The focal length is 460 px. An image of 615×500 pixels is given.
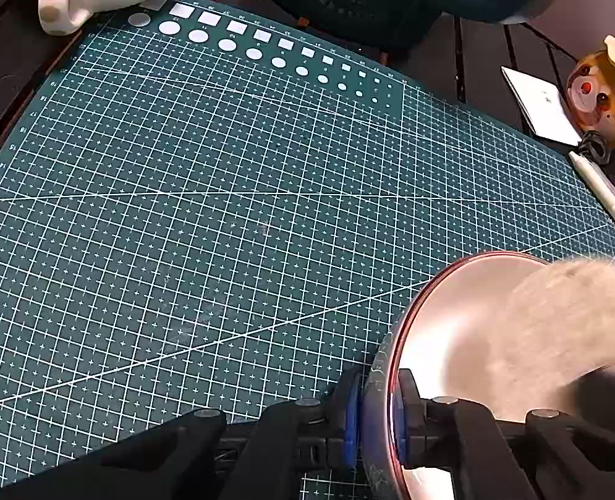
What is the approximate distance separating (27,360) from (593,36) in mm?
1961

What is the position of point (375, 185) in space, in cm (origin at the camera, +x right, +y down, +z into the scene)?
(3.3, -3.2, 22.5)

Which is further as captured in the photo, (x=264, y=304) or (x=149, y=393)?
(x=264, y=304)

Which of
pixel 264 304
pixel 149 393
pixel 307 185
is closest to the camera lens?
pixel 149 393

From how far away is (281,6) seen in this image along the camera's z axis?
26.9 centimetres

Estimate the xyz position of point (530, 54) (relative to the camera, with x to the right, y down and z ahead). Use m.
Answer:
(0.206, -0.193, 0.375)

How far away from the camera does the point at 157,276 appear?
16.9cm

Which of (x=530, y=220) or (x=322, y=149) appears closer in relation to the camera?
(x=322, y=149)

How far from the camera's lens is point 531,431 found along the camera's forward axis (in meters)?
0.080

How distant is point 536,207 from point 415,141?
91 mm

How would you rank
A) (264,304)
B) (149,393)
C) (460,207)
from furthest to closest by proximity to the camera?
(460,207) → (264,304) → (149,393)

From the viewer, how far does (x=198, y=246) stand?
7.10 inches

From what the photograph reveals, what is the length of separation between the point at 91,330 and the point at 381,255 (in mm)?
128

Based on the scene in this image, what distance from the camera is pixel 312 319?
0.183 metres

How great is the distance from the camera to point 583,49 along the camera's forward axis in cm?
148.1

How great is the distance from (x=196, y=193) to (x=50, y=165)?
67 millimetres

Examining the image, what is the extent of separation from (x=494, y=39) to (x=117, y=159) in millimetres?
336

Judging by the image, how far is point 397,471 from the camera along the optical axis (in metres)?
0.100

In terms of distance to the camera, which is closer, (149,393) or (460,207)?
(149,393)

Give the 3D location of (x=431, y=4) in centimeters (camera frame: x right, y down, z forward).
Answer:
(7.0, -15.1, 24.4)

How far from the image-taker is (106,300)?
158mm

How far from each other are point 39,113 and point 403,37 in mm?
226

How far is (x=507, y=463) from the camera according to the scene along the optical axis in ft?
0.220
